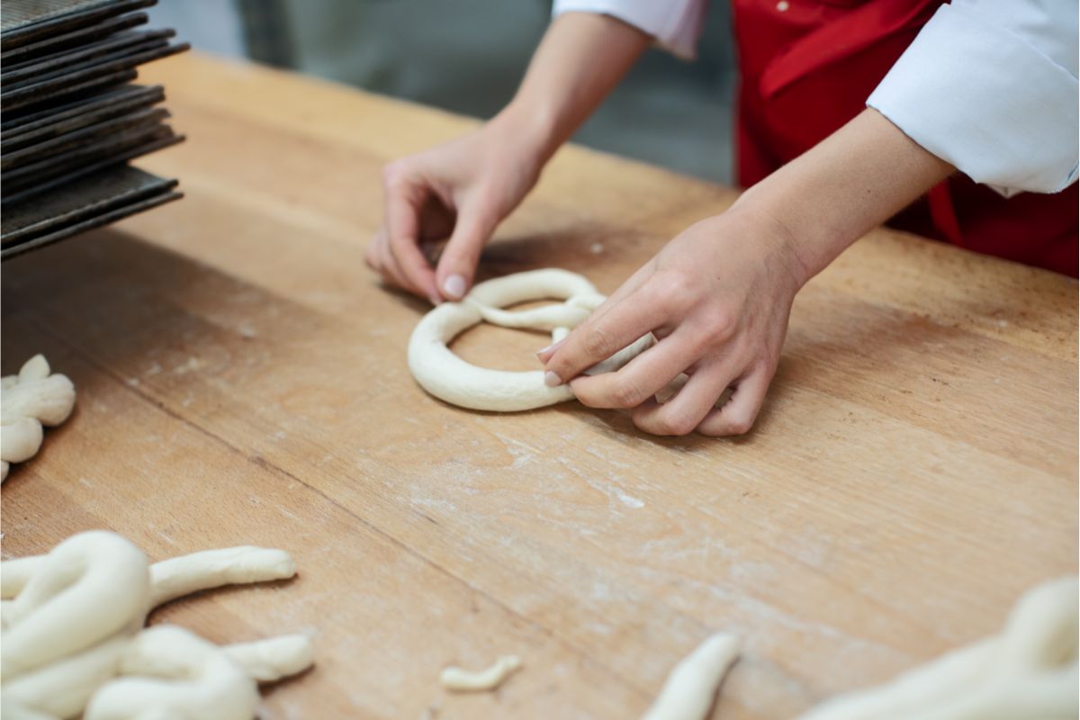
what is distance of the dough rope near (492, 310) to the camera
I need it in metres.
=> approximately 0.790 metres
